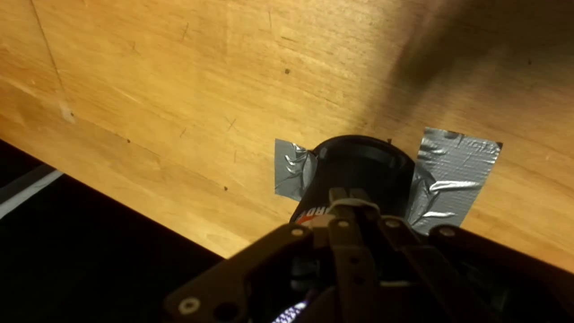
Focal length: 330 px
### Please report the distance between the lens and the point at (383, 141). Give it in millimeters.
249

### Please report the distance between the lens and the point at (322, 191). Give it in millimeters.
237

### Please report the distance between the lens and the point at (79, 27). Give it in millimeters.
313

